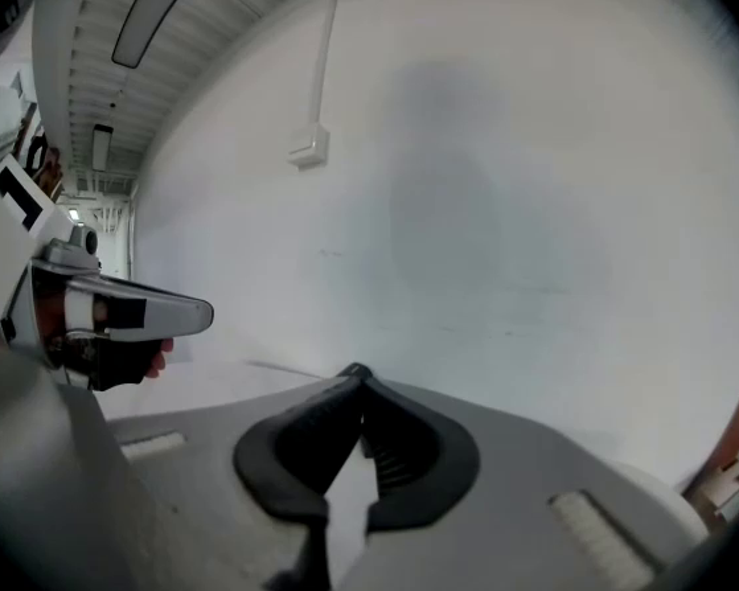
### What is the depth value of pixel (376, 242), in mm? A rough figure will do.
391

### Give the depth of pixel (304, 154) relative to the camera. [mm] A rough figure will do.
374

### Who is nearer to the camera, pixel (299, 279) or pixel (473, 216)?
pixel (473, 216)

